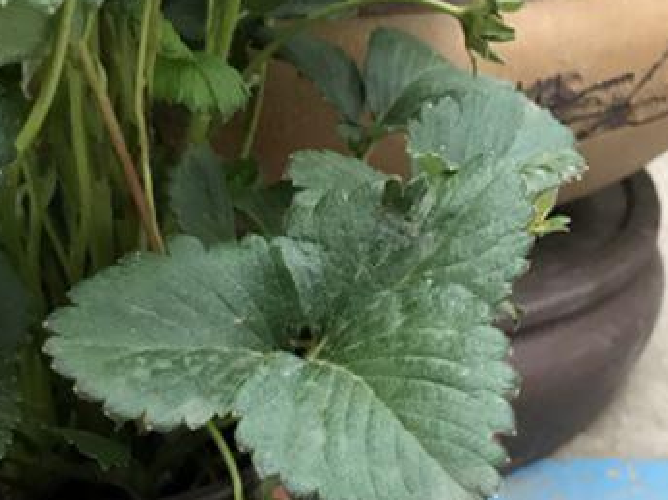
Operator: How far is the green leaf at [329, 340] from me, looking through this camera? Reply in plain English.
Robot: Close to 0.454 meters.
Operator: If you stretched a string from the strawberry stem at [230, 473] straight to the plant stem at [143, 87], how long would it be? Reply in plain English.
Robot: Close to 0.097 meters.
